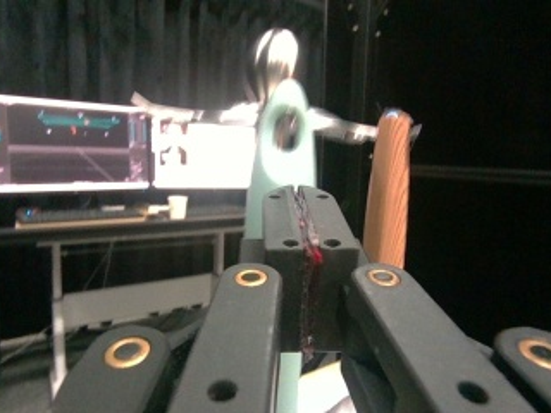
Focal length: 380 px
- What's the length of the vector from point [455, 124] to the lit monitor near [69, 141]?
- 1.42 m
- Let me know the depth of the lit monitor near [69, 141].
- 1.41 m
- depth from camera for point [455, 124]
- 1.31 m
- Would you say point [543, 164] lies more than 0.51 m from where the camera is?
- yes
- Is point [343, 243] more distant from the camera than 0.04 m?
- yes
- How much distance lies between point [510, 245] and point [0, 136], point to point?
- 1.74 m
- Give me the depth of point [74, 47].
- 1.71 m
